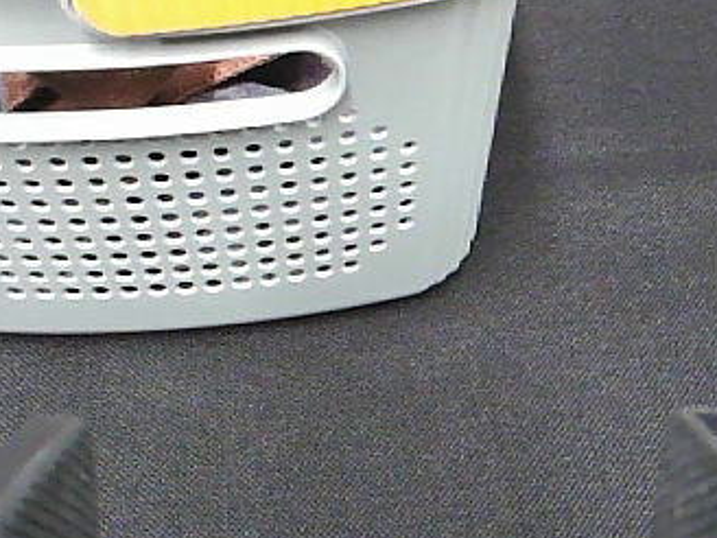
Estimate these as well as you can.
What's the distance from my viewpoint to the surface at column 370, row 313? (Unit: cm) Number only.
42.7
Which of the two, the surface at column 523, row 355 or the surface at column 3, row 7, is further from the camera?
surface at column 523, row 355
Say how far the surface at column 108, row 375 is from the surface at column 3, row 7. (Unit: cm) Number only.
16.9
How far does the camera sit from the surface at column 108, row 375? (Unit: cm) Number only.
41.2
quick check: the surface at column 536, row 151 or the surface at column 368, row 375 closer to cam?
surface at column 368, row 375
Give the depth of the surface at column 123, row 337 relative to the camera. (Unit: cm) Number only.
42.2
